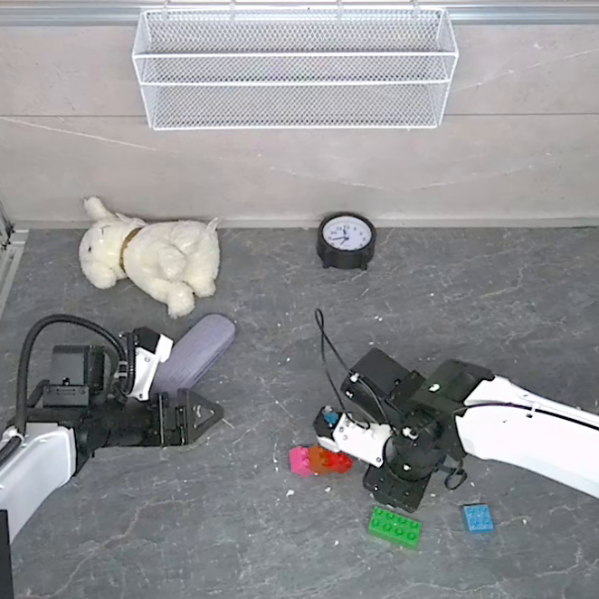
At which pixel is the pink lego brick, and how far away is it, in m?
(299, 461), 0.904 m
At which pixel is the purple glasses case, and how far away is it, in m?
(194, 350), 1.019 m
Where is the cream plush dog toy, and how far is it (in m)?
(174, 261), 1.032 m
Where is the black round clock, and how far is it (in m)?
(347, 240), 1.174 m
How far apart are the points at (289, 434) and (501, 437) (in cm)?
44.5
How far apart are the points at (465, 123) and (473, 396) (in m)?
0.635
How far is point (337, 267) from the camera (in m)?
1.161
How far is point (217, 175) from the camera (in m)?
1.186
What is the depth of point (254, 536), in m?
0.874
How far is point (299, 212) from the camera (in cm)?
124.2
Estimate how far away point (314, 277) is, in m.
1.159
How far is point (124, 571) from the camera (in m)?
0.846
